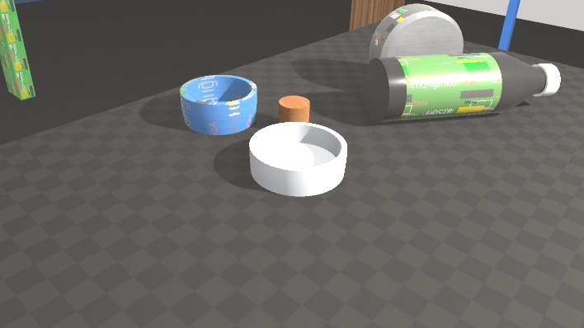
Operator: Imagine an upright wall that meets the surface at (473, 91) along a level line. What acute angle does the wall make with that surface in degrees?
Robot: 10°.
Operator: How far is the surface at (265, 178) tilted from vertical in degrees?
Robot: 3°.
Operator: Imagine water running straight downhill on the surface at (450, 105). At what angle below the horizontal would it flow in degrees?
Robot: 77°.
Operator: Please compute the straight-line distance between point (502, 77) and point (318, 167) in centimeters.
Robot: 19.9 cm.
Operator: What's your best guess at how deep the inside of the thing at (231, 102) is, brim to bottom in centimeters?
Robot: 2.3 cm.
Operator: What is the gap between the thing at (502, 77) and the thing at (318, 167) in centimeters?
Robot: 6.0 cm.
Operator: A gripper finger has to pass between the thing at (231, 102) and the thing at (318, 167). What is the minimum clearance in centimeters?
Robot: 3.5 cm.
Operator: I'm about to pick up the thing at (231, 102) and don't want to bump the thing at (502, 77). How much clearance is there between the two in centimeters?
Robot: 10.0 cm.
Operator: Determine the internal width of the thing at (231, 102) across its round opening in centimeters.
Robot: 5.5 cm.
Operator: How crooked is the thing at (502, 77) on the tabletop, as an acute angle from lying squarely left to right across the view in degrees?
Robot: 13°.
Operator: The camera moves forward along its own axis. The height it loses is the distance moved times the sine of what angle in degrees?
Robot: 32°.
